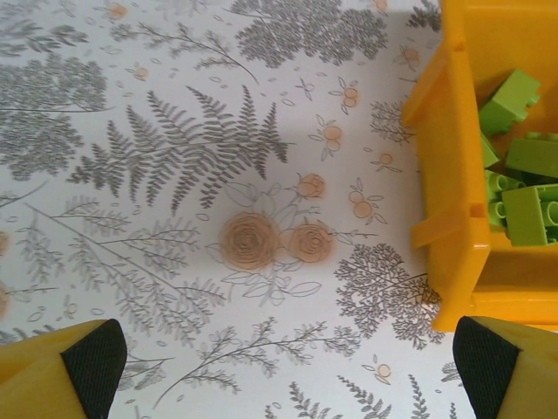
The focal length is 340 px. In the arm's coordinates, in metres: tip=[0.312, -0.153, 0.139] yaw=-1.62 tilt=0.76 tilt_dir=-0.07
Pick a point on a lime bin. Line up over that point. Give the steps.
Lime bin: pixel (449, 166)
Going straight down, the gripper lands at: (282, 325)
Offset right in the image ≈ 0.093 m
Offset up in the image ≈ 0.084 m
Image right, in the arm's axes = (cos(yaw), sin(yaw)) = (cos(-1.62), sin(-1.62)) = (-0.049, -0.999)
Image up, in the arm's axes = (-sin(yaw), cos(yaw)) = (0.999, -0.049)
Move = offset right · image right + offset up · image up = 0.093 · (-0.049, -0.999) + 0.084 · (0.999, -0.049) = (0.079, -0.097) m
Goal = tip + move = (0.312, -0.153) + (0.079, -0.097) = (0.391, -0.250) m
Length of the move = √(0.079² + (-0.097)²) = 0.125 m
Lined up before the move (within 0.02 m)? 0.125 ≥ 0.02, so no
